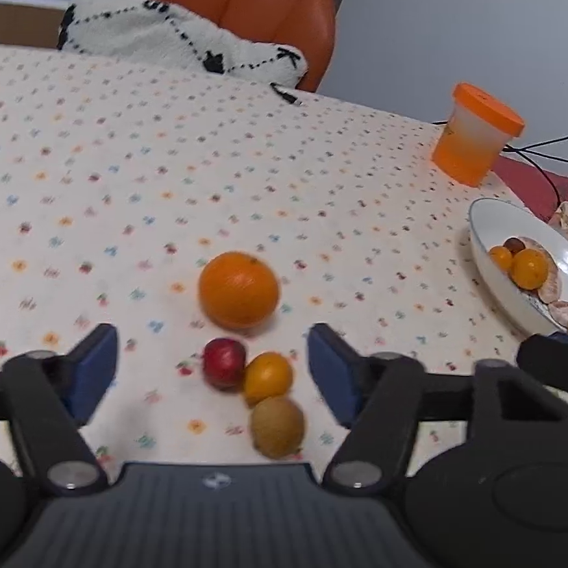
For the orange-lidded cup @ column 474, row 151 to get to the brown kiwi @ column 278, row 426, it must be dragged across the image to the left.
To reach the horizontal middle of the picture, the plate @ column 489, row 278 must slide left.
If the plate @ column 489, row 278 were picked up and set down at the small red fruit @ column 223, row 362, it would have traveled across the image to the left.
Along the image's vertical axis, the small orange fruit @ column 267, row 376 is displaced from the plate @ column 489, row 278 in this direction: down.
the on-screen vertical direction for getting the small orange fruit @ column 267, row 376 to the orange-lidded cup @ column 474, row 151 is up
